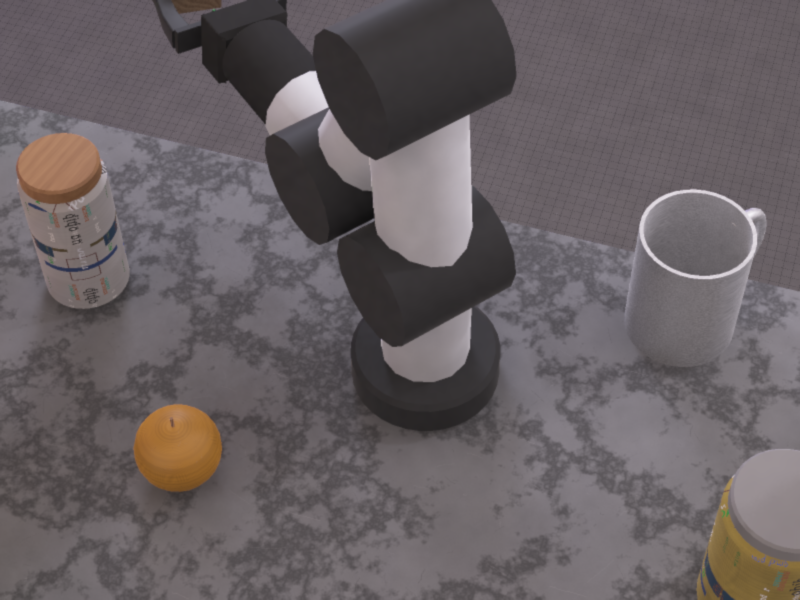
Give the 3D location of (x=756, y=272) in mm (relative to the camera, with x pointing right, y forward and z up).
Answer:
(568, 2510, 44)

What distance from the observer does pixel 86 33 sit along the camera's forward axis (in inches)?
112.78

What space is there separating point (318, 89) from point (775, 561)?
474mm

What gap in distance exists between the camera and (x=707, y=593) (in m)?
1.110

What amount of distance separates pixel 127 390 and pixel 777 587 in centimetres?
53.0

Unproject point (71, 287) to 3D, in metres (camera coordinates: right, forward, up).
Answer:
(-0.267, 1.282, 0.010)

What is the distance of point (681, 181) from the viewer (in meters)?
2.630

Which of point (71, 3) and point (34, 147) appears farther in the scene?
point (71, 3)

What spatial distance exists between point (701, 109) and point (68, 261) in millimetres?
1700

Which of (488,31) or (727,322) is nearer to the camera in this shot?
(488,31)

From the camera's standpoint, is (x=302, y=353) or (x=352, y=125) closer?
(x=352, y=125)

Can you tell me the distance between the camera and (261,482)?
120.8 centimetres

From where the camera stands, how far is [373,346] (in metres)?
1.242

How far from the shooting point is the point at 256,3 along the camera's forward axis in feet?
4.127

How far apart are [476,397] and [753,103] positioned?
1671 millimetres

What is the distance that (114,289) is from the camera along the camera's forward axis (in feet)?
4.277

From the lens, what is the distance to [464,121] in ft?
3.401
